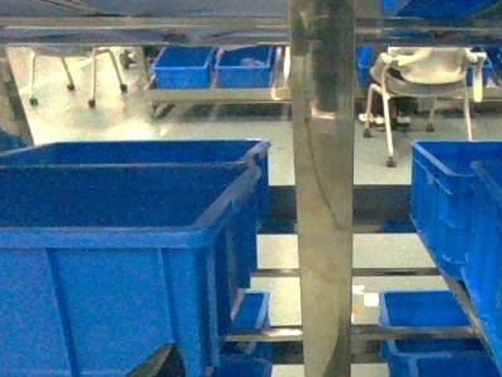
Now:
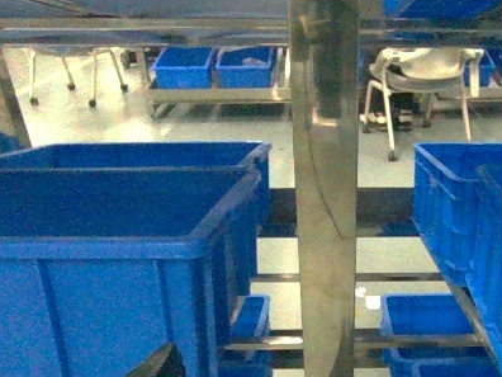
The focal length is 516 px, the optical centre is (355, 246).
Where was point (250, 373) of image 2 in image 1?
[250, 366]
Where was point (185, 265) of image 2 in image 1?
[188, 254]
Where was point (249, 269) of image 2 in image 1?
[249, 263]
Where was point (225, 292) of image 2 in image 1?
[226, 283]
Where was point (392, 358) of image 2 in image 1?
[390, 352]
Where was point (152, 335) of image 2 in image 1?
[157, 323]
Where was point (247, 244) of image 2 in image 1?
[248, 238]
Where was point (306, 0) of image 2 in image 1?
out of view
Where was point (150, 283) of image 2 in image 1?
[154, 272]
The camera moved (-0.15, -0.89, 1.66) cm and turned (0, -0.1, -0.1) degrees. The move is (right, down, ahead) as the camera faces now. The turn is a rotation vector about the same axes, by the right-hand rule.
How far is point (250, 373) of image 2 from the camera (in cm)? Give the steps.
Match in image 1: (250, 366)
Lens distortion: small
Without the rotation = (250, 366) rotated by (0, 0.1, 0.1) degrees = (251, 366)
Disparity in y = 366 − 373 = -7 px, too small to triangulate
Depth by eye ≈ 98.2 cm
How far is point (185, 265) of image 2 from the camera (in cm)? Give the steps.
Match in image 1: (188, 254)
Lens distortion: small
Without the rotation = (188, 254) rotated by (0, 0.1, 0.1) degrees = (189, 254)
Disparity in y = 254 − 265 = -11 px
Pixels from centre = 254 − 246 = 8 px
Depth = (focal length × move down − pixels from centre × move ahead) ÷ disparity = (516 × (-0.89) − 8 × 1.66) ÷ (-11) = (-459.24 − 13.28) ÷ (-11) = -472.52 ÷ (-11) = 43.0 cm
